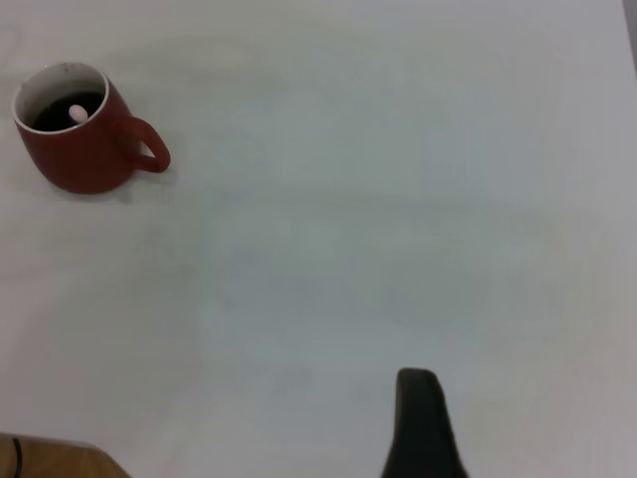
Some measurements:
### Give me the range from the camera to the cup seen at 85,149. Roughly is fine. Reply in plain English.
From where the picture was taken, the cup seen at 85,149 is about 52 cm away.

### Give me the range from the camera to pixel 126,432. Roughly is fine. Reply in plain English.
From where the picture was taken, pixel 126,432 is about 46 cm away.

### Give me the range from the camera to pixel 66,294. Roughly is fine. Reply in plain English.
From where the picture was taken, pixel 66,294 is about 52 cm away.

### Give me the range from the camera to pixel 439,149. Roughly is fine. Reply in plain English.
From where the picture was taken, pixel 439,149 is about 60 cm away.

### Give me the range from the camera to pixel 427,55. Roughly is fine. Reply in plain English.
From where the picture was taken, pixel 427,55 is about 66 cm away.

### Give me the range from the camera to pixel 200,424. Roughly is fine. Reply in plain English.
From where the picture was taken, pixel 200,424 is about 46 cm away.

